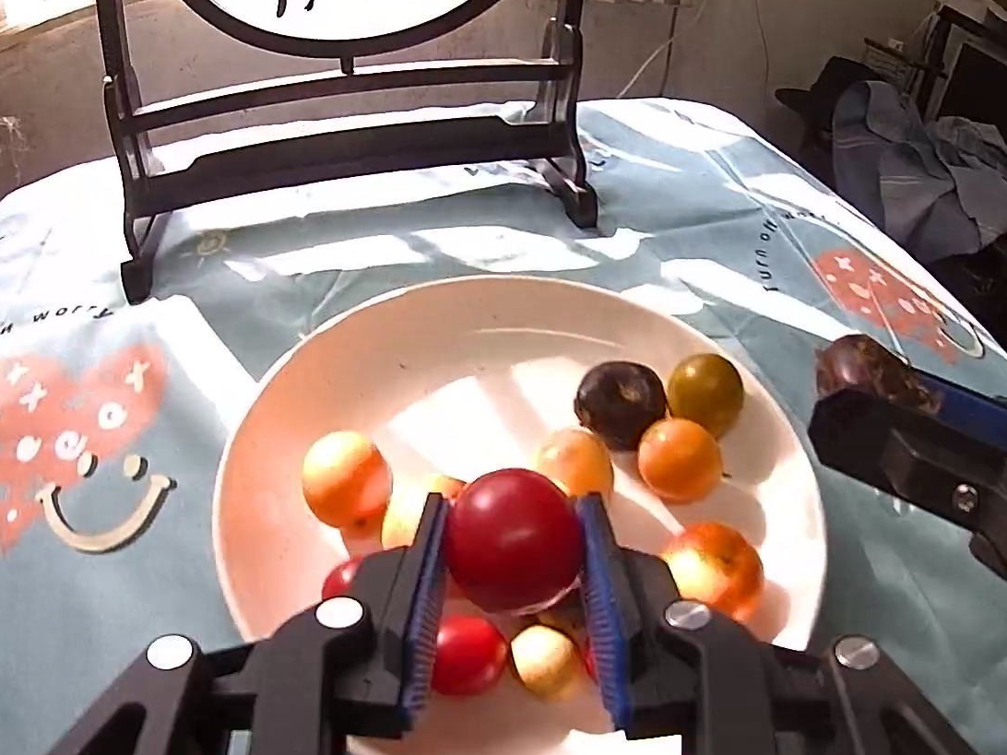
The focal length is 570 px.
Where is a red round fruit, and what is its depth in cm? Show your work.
Pixel: (514, 539)
Opposite edges: (444, 540), (581, 540)
Size in the image = 581 − 444 = 137 px
Actual size ≈ 2.7 cm
Depth = focal length × actual size ÷ size in the image = 570 × 2.7 ÷ 137 = 11.2 cm
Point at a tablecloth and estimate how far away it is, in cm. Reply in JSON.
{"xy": [51, 295], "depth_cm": 32.0}
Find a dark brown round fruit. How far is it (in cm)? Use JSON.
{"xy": [862, 366], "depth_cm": 11.1}
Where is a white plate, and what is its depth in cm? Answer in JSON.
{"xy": [770, 415], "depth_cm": 25.8}
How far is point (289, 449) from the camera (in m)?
0.239
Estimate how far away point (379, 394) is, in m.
0.280
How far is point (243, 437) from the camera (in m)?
0.224
